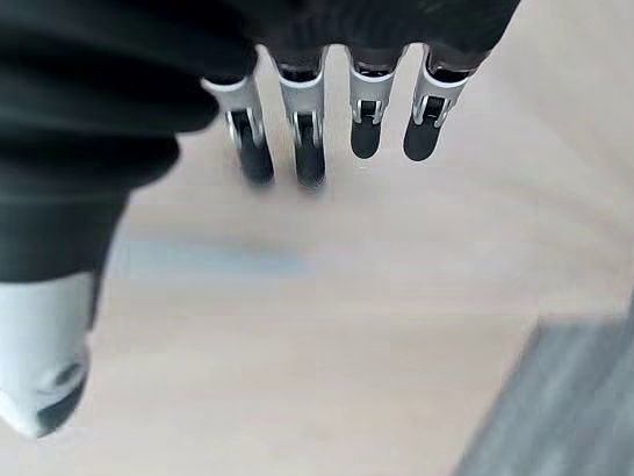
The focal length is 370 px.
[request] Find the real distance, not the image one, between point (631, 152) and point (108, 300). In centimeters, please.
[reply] Approximately 63.5 centimeters
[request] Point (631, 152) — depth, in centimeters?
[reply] Approximately 51.0 centimeters
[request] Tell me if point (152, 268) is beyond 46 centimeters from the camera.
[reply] No
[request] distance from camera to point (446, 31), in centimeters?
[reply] Approximately 7.2 centimeters
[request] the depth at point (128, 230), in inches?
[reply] Approximately 7.9 inches
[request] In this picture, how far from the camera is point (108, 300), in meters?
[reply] Approximately 0.210 meters
